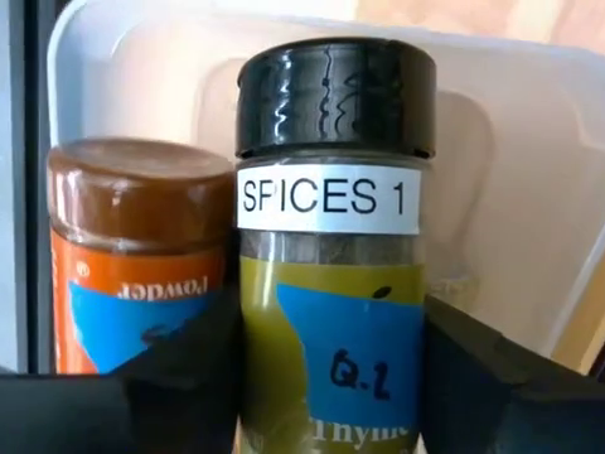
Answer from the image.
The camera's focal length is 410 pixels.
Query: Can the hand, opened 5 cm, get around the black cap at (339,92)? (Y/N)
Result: Y
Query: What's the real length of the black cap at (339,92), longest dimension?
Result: approximately 3.9 cm
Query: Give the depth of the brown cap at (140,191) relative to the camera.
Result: approximately 8.3 cm
